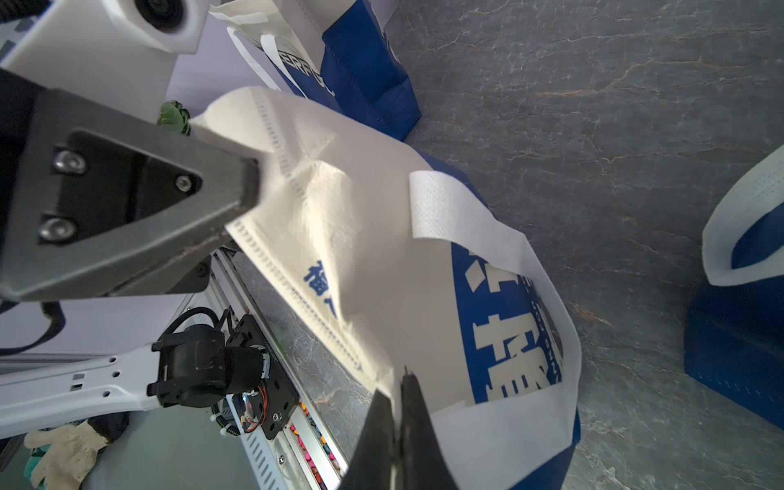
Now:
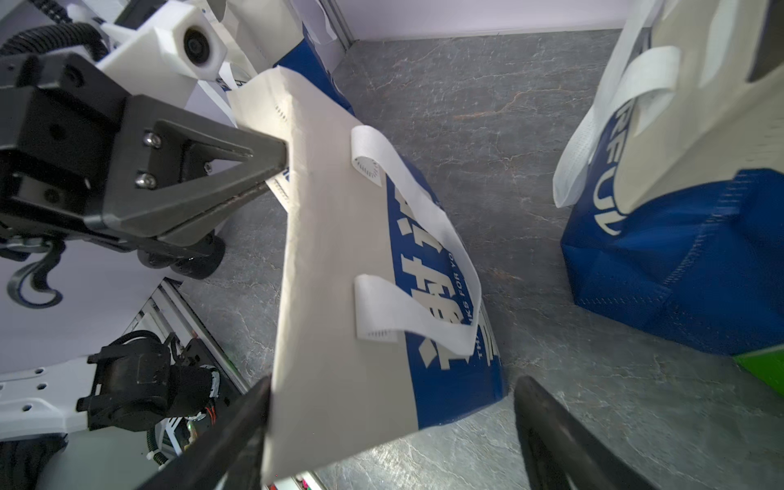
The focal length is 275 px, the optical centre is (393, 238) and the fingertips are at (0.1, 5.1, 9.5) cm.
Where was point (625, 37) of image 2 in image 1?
out of view
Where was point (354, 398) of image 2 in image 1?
out of view
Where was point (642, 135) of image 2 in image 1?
out of view
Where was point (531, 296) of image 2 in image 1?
[623, 349]
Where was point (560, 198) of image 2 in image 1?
[713, 267]
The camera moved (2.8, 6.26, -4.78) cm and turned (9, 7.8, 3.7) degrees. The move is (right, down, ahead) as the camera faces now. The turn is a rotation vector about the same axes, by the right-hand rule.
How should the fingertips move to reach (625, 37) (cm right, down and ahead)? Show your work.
Match in image 1: out of view, so can't triangulate
Estimated depth ≈ 18.7 cm
Right of the camera ≈ 15.8 cm
Down from the camera ≈ -12.8 cm
From the fingertips = (right, down, depth) - fingertips = (15.8, -12.8, 18.7) - (0.1, 5.1, 9.5) = (15.7, -17.9, 9.2) cm
Between the fingers? no
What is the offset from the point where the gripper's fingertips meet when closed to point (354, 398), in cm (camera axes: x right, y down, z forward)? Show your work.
Match in image 1: out of view, so can't triangulate
Estimated depth ≈ 10.1 cm
Right of the camera ≈ -1.4 cm
Down from the camera ≈ 5.5 cm
From the fingertips = (right, down, depth) - fingertips = (-1.4, 5.5, 10.1) - (0.1, 5.1, 9.5) = (-1.5, 0.4, 0.6) cm
Between the fingers? yes
